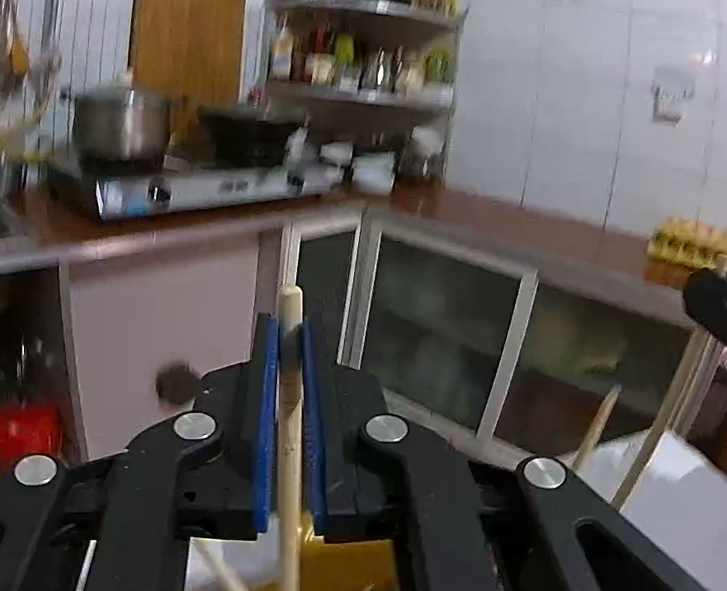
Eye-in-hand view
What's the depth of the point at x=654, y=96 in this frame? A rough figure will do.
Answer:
It's 1.4 meters away.
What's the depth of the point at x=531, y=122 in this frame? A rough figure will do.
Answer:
It's 1.7 meters away.
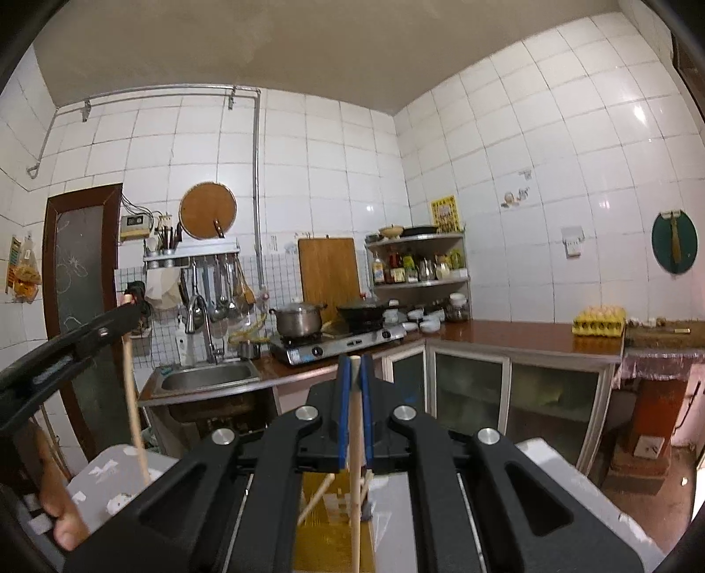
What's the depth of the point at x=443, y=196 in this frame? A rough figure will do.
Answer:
It's 2.0 meters away.
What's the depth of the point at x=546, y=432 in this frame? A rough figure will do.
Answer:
It's 0.9 meters away.
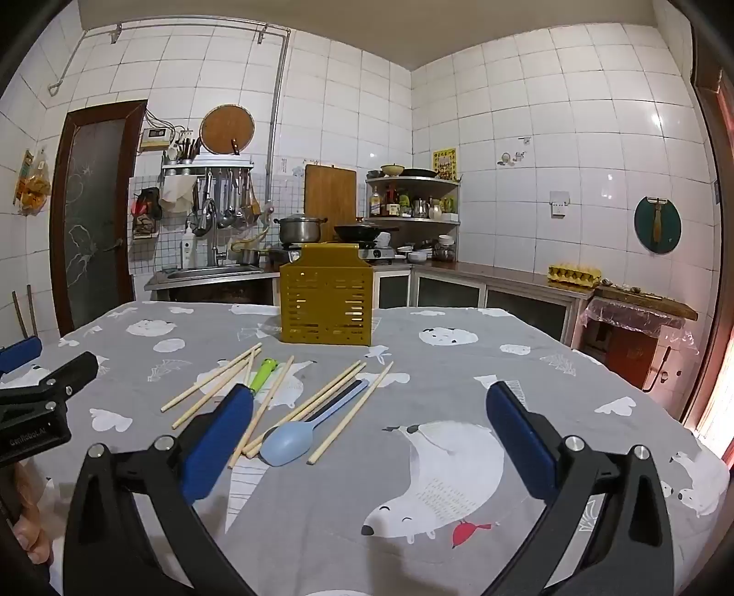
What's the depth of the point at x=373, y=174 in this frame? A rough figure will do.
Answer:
It's 2.1 meters away.
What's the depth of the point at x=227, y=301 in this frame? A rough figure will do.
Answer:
It's 1.2 meters away.
